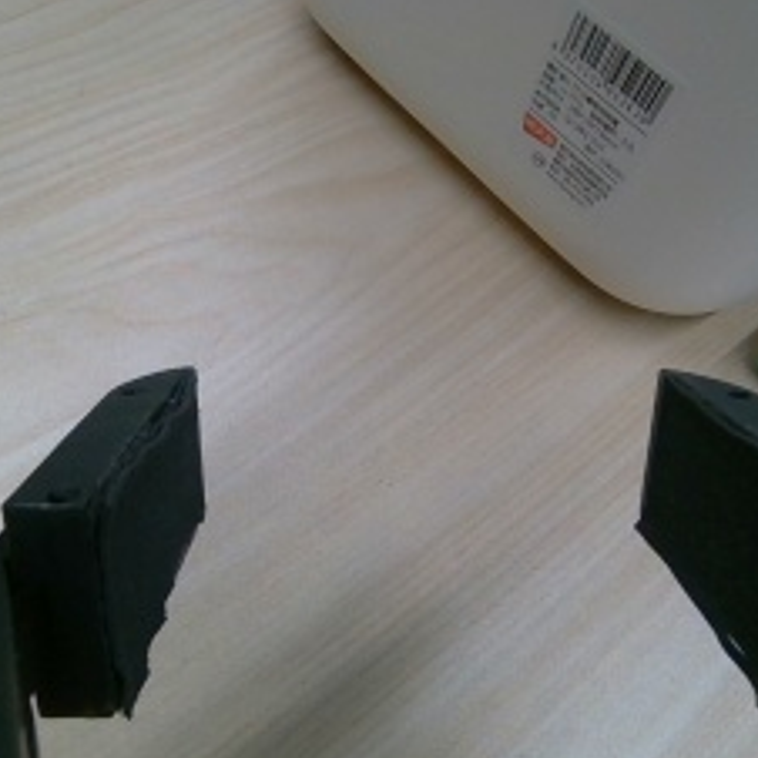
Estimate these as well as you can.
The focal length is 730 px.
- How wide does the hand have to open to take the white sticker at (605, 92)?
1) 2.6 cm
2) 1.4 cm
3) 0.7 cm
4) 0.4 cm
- 1) 2.6 cm
